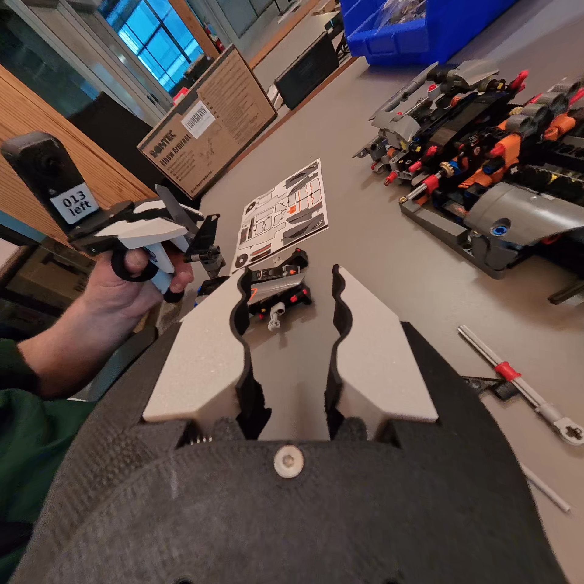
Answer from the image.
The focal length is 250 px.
Of the red bush at x=507, y=371 and the cardboard box at x=208, y=136, the one in front from the camera's view is the red bush.
The grey connector at x=212, y=263 appears at a camera distance of 227 mm.
The Euclidean distance from the spot at x=350, y=97 to the red bush at x=507, y=371 measures 462 mm.
The distance between the camera and the spot at x=400, y=114 comes out to 210 mm.
Of the spot at x=23, y=286 and the spot at x=519, y=365, the camera is farther from the spot at x=23, y=286.
The spot at x=21, y=350 is at a depth of 317 mm.
